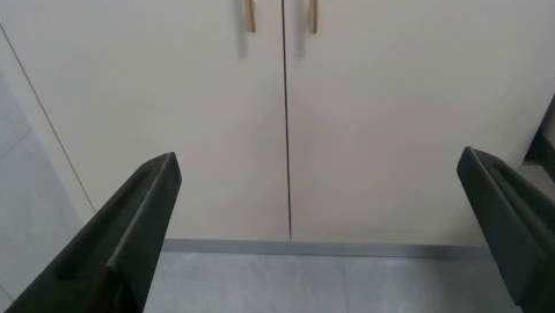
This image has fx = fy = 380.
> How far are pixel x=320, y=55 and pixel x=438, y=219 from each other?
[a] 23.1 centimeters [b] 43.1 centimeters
b
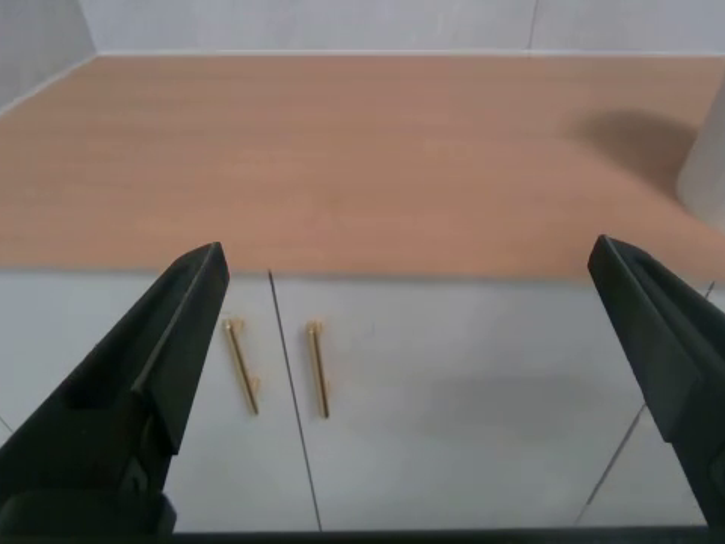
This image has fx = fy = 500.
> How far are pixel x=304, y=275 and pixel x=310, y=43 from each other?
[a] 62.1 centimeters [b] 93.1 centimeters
a
